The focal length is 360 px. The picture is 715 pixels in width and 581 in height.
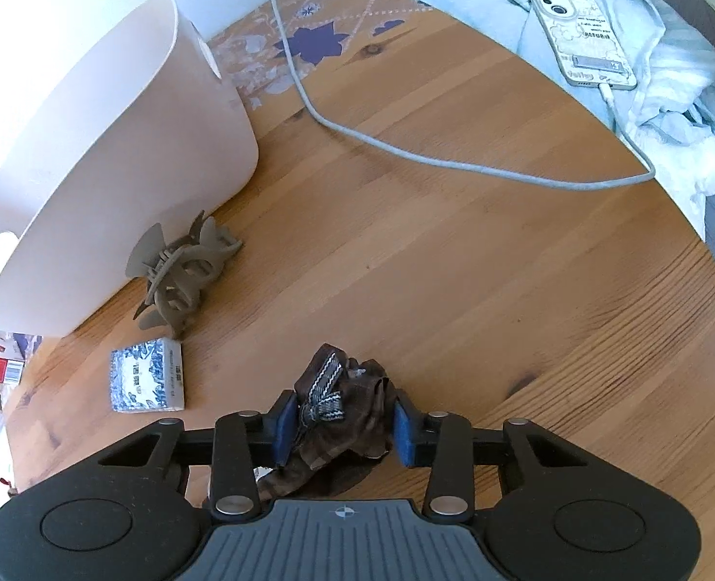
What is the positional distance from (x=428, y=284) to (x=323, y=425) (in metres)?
0.091

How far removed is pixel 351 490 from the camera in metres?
0.139

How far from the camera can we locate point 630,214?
0.150 m

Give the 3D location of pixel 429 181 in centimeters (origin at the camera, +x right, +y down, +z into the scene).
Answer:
(4.0, -6.1, 19.3)

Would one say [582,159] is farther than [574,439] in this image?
Yes

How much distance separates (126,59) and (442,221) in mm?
325

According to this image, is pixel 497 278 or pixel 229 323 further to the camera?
pixel 229 323

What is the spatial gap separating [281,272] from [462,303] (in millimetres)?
104

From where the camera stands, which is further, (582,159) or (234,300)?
(234,300)

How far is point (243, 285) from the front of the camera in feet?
0.705

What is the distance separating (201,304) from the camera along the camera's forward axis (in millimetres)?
223

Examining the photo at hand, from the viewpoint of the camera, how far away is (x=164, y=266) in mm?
177

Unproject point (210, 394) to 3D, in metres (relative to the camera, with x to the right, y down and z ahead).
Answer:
(-0.091, 0.064, 0.204)

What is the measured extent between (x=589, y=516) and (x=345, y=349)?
0.480 ft

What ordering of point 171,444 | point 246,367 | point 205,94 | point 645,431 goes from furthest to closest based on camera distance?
point 246,367, point 205,94, point 645,431, point 171,444

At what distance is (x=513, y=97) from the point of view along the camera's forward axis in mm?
192

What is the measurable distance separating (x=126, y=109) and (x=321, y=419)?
0.166 m

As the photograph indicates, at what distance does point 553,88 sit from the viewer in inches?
7.27

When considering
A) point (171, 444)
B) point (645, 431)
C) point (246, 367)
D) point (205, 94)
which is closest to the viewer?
point (171, 444)

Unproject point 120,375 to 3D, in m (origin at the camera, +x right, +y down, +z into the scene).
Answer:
(-0.157, 0.054, 0.197)

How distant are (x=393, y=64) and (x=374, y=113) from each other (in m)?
0.054

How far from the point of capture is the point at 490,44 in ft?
0.691

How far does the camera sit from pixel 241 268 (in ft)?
0.719
